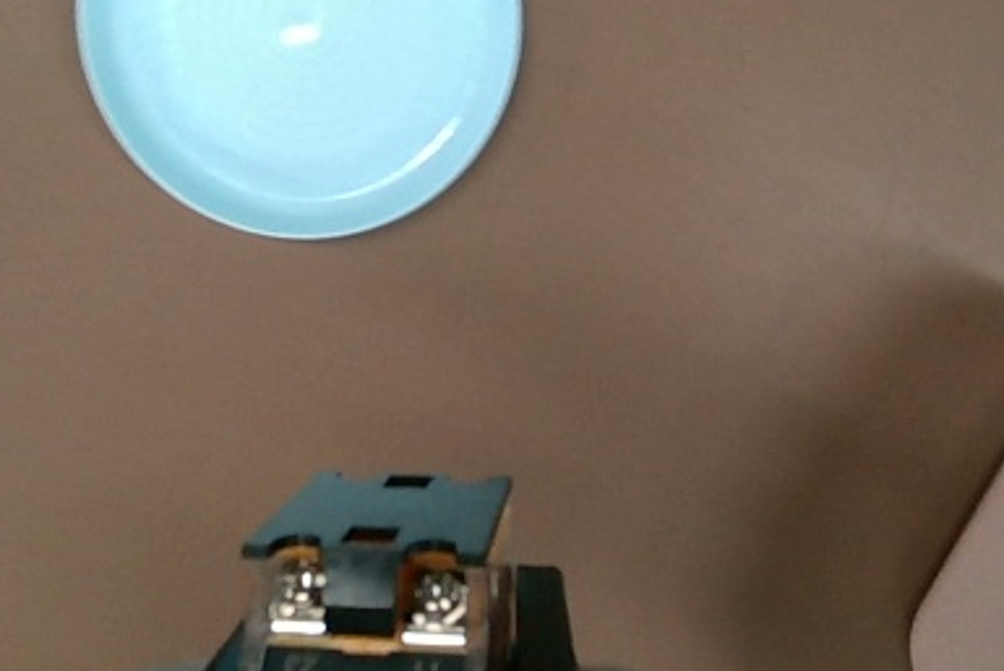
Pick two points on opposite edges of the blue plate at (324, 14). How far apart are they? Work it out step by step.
Actual span ~ 18.6 cm
Edges: (79, 14), (520, 14)
Apparent span = 520 - 79 = 441 px
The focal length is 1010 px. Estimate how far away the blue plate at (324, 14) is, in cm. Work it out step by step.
Depth = focal length * actual span / apparent span = 1010 * 18.6 / 441 = 42.6 cm
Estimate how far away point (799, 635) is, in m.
0.525
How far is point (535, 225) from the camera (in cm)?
47.2
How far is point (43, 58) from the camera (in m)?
0.438
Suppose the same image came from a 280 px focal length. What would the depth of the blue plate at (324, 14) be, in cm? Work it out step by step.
Depth = focal length * actual span / apparent span = 280 * 18.6 / 441 = 11.8 cm
